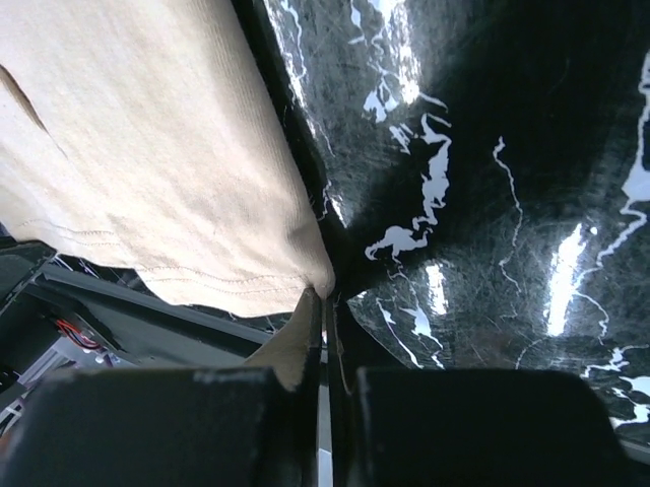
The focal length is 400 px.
1. What's the front-to-back distance from the spot at (291, 132) to the cloth at (133, 163), relative to the camera? Answer in a sentence.
My estimate is 3.3 cm.
2. Depth of the spot at (338, 365) from the viewer? Answer in a sentence.
The depth is 8.1 cm.
3. Distance of the spot at (584, 308) from camera < 4.1 cm? Write 1 for yes and 0 for no.
0
4. Find the distance between the spot at (621, 107) and the camera. Tell me briefly.
About 6.7 cm.
5. Tell me how far into the scene the spot at (118, 320) sits, measured from the camera. Tell me briefly.
Approximately 33.0 cm.
